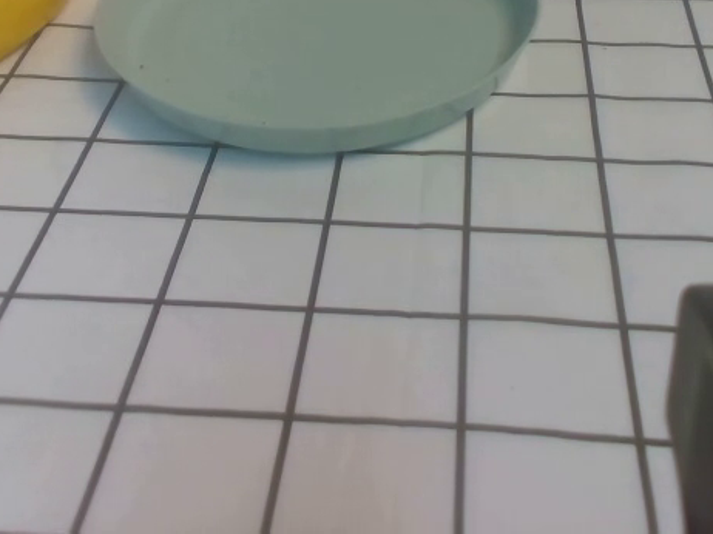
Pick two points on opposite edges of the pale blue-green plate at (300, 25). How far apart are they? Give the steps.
Physical span ≈ 18.7 cm
Edge pixels: (96, 27), (533, 27)
Span in the image = 533 - 96 = 437 px
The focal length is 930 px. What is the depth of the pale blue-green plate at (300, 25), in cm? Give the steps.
Depth = focal length * physical span / span in the image = 930 * 18.7 / 437 = 39.8 cm
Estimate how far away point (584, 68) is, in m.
0.403
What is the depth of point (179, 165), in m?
0.358
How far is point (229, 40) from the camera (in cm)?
41.6
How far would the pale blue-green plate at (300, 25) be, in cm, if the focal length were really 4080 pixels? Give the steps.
Depth = focal length * physical span / span in the image = 4080 * 18.7 / 437 = 174.6 cm
